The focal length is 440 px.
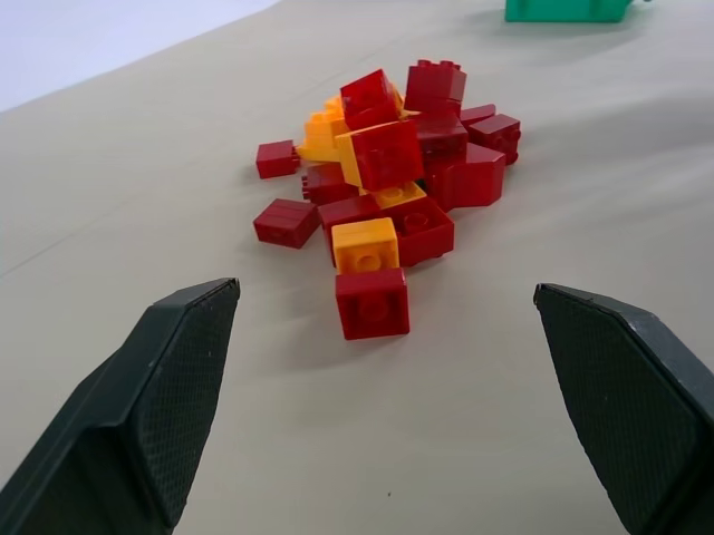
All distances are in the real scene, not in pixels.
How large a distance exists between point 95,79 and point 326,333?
621 mm

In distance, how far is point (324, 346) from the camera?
187 mm

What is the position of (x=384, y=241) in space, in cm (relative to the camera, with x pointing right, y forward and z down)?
(1.3, 19.4, -1.2)

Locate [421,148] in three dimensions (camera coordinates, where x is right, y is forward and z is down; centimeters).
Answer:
(3.6, 24.0, -6.6)

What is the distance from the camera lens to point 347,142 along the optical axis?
22.5cm

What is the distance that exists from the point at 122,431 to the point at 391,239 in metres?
0.149

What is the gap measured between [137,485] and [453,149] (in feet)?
0.726

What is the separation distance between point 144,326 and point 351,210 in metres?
0.162

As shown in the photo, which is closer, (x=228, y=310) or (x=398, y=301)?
(x=228, y=310)

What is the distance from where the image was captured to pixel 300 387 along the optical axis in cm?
17.2

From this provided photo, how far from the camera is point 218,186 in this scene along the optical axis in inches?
12.28

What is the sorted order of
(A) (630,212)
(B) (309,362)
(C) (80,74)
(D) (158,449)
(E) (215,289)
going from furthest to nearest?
(C) (80,74) > (A) (630,212) > (B) (309,362) > (E) (215,289) > (D) (158,449)

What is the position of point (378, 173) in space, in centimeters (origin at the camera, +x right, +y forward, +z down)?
(1.2, 22.6, -4.9)

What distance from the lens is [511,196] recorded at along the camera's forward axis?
0.829 feet

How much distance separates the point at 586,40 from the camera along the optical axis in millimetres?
431

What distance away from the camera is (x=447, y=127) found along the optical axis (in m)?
0.242

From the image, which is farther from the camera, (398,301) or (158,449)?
(398,301)

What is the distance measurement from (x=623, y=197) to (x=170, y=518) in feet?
0.844

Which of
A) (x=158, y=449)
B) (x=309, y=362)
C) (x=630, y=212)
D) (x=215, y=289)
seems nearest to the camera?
(x=158, y=449)

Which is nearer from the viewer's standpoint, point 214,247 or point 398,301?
point 398,301

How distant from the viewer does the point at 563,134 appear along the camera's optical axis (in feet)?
0.968

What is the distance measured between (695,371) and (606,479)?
0.083 feet

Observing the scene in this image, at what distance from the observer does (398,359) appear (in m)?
0.177
